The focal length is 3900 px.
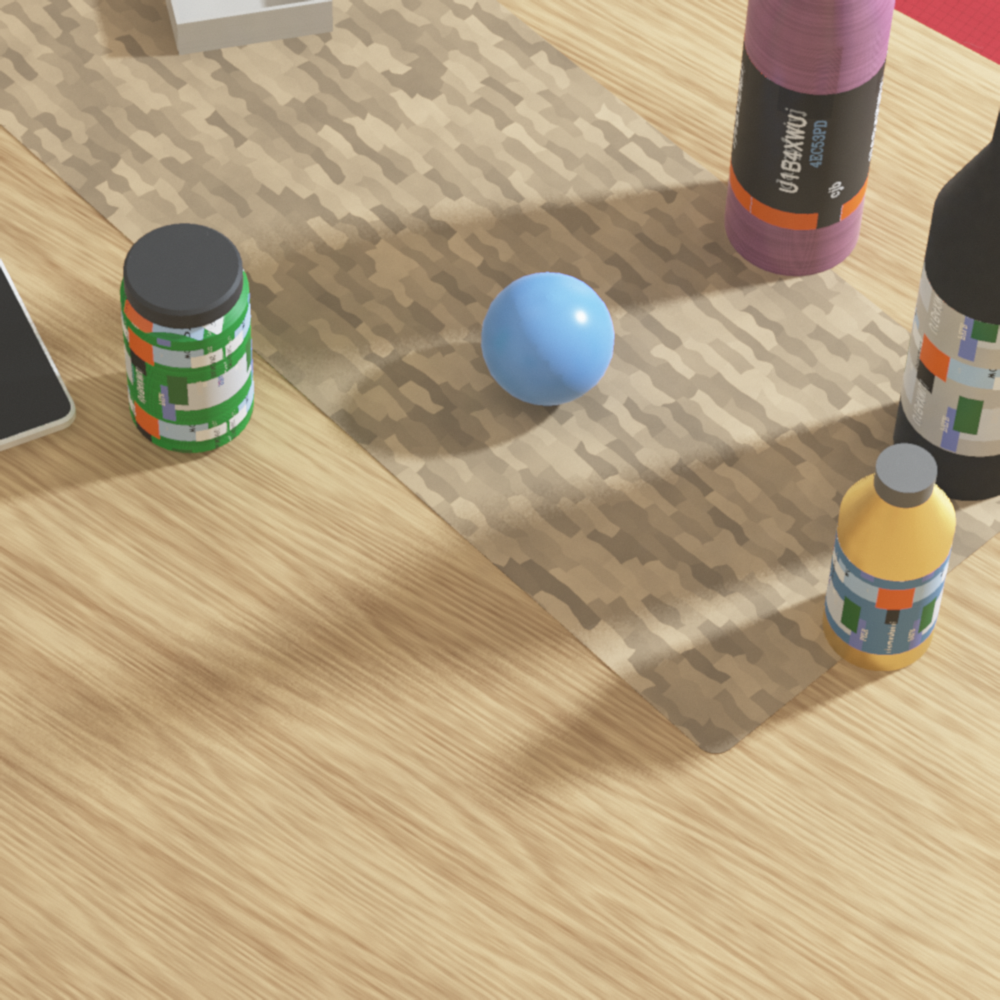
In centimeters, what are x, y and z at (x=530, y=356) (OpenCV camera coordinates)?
(1.6, -7.5, 204.9)

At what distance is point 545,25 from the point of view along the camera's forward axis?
2264 mm

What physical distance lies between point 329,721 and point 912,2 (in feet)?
5.345

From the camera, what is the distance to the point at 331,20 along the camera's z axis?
7.374 feet

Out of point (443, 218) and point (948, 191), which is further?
point (443, 218)

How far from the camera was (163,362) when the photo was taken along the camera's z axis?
2.008m

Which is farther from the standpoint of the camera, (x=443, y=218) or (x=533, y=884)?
(x=443, y=218)

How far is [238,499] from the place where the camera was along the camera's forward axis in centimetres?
206.0

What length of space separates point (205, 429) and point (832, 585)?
13.47 inches

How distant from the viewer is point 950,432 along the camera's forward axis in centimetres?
202.5

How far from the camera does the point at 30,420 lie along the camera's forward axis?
2.077 m

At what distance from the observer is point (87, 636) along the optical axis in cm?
200.6

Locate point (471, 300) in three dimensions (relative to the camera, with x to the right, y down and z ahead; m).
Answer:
(-0.016, -0.110, 2.141)

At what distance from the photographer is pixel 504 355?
2.056m

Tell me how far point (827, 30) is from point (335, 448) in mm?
343

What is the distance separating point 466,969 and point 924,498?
0.321 m

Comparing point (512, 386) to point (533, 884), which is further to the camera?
point (512, 386)
